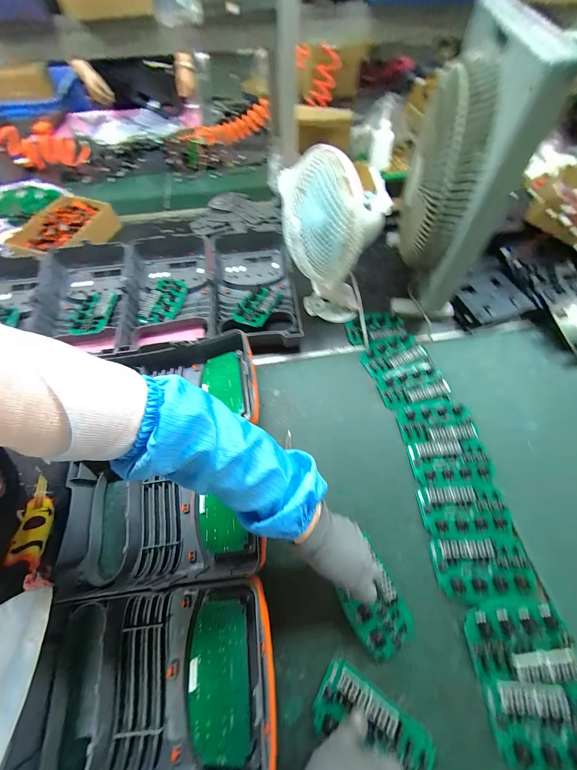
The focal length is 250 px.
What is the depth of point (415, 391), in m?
0.529
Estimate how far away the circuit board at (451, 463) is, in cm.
46.4
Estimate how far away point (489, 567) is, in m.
0.385
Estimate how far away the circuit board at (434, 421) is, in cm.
50.0
